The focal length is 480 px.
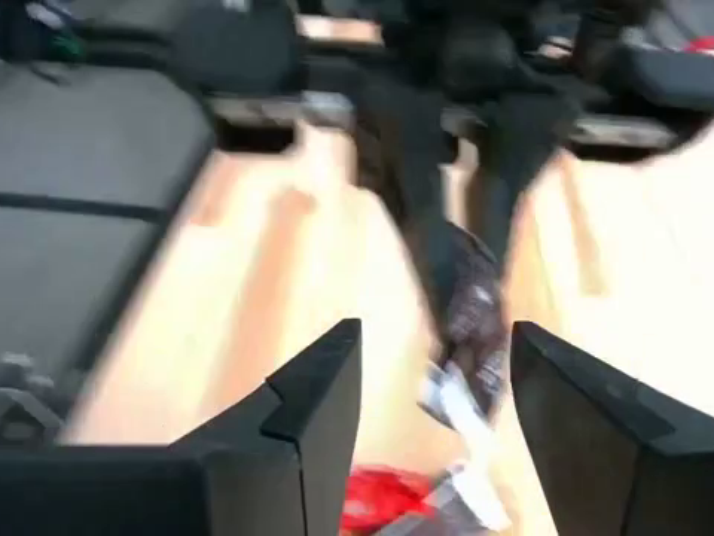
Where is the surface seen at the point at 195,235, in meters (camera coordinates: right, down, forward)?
(-0.115, -0.023, 0.360)

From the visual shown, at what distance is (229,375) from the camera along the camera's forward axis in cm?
27.9

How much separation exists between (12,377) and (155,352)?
73 mm

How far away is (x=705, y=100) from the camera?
0.490 ft

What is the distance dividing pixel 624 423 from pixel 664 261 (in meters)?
0.34

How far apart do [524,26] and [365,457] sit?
8.03 inches

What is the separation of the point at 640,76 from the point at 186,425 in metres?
0.26

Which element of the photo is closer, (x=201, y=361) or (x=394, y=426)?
(x=394, y=426)

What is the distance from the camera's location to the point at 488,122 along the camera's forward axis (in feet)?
0.51

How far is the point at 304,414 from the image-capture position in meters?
0.07

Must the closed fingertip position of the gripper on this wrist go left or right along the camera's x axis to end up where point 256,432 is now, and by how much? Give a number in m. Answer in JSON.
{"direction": "left", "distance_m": 0.033}

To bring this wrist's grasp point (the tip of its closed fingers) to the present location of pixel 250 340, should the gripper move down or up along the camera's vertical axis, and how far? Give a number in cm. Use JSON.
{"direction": "down", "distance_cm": 2.5}

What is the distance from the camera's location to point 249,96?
6.48 inches

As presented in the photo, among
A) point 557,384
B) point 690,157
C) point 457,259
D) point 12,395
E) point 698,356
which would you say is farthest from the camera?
point 690,157

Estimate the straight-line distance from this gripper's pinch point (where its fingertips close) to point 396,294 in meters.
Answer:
0.21

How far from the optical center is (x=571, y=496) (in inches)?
2.99

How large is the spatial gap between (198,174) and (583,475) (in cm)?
39.5

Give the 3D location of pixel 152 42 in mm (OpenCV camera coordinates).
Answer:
(-223, -247, 549)

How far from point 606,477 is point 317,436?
41mm

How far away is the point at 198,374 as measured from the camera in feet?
0.92

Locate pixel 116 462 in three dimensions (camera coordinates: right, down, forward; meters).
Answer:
(-0.017, 0.014, 0.036)

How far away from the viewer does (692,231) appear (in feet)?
1.19

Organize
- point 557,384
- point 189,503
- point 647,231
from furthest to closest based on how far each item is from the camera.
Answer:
point 647,231
point 557,384
point 189,503

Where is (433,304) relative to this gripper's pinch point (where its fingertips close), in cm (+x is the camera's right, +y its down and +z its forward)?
(0.3, -0.7, 3.8)

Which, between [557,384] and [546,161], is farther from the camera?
[546,161]

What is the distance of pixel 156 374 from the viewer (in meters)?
0.28

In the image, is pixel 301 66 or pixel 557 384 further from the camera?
pixel 301 66
